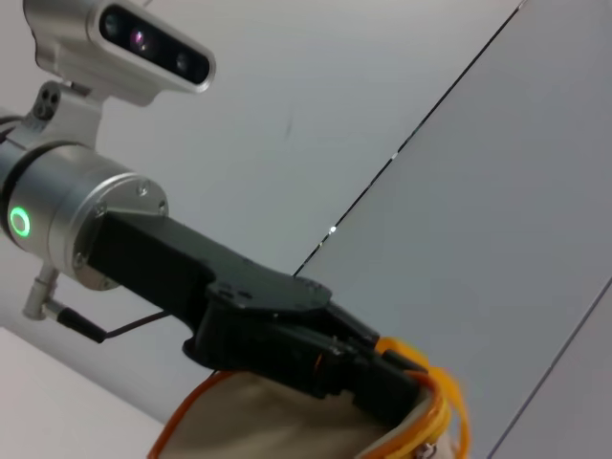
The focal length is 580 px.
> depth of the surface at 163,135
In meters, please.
approximately 0.748 m
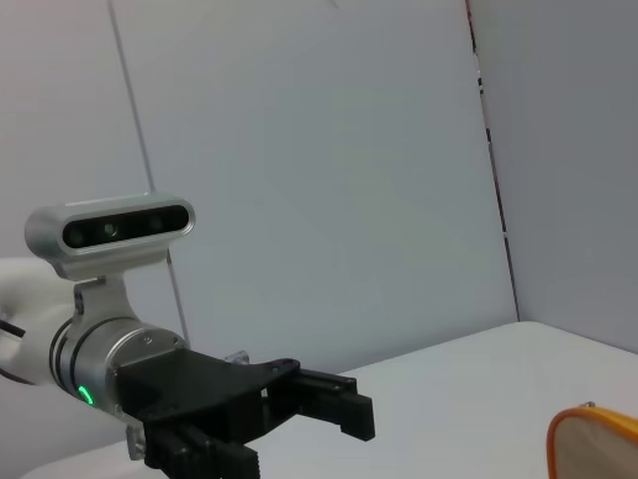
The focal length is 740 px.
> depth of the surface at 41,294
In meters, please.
approximately 0.537 m
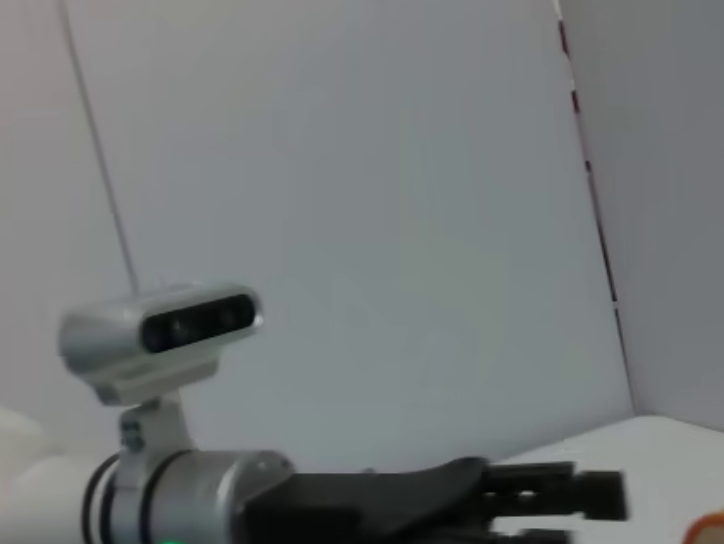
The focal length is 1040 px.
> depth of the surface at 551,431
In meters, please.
approximately 0.960 m
